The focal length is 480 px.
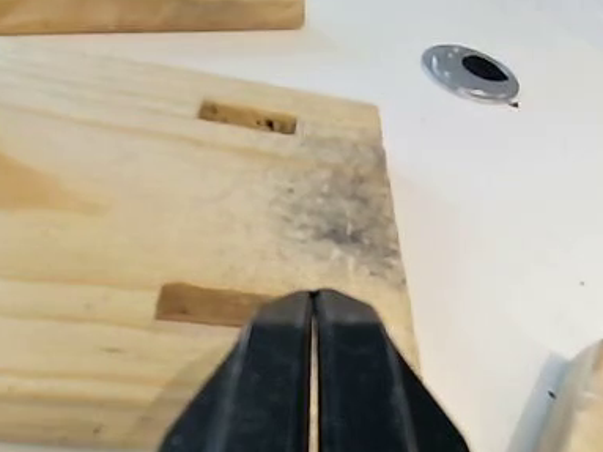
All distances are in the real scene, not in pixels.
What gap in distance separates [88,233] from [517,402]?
0.435 feet

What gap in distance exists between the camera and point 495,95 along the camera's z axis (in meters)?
0.275

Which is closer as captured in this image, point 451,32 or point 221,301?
point 221,301

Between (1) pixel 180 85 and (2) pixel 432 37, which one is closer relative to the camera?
(1) pixel 180 85

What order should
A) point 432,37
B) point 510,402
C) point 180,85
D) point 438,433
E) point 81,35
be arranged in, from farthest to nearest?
point 432,37, point 81,35, point 180,85, point 510,402, point 438,433

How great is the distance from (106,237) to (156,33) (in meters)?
0.164

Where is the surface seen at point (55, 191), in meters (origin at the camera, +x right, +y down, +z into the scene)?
(-0.066, -0.009, 0.131)

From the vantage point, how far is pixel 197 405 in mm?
66

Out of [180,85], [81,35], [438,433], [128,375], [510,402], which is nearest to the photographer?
[438,433]

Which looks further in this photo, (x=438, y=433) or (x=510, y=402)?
(x=510, y=402)

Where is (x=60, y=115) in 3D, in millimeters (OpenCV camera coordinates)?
(-75, -34, 154)

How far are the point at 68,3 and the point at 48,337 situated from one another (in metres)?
0.181

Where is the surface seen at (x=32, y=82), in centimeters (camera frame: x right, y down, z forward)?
(-8.8, -4.6, 16.3)

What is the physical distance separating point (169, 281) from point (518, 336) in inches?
4.63

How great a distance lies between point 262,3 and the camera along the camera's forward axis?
266mm

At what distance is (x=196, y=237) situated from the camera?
128 millimetres

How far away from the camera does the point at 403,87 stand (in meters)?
0.267

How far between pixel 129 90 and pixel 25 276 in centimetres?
8.4

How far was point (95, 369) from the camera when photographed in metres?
0.100

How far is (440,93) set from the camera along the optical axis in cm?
27.0

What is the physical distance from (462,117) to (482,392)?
16.0 cm

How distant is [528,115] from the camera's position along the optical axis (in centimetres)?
27.4

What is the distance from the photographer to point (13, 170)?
0.439ft
